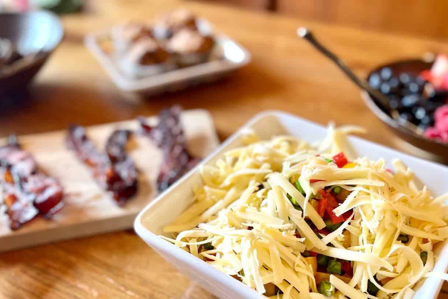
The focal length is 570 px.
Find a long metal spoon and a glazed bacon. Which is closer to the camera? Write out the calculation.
Long metal spoon: pixel (358, 80), depth: about 63.5 cm
Glazed bacon: pixel (23, 183), depth: about 57.7 cm
Depths: 57.7 < 63.5
Closer: glazed bacon
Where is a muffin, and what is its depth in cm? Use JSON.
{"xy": [146, 59], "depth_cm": 74.4}
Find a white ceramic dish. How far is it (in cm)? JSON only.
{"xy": [173, 78], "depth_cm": 72.8}
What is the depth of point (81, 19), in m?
0.972
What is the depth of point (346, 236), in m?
0.445
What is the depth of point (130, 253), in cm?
52.9
